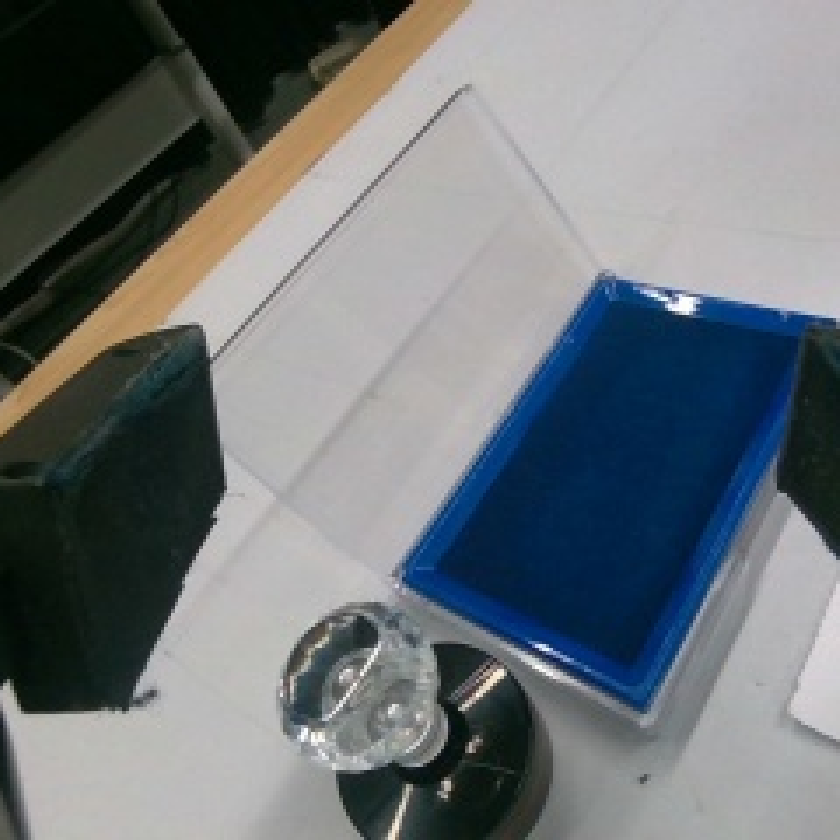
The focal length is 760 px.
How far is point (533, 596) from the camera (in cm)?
21.0
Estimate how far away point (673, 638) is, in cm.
18.9
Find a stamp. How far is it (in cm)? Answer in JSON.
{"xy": [376, 687], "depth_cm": 15.1}
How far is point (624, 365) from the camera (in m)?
0.249
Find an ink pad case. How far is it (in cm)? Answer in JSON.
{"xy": [621, 477], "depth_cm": 22.4}
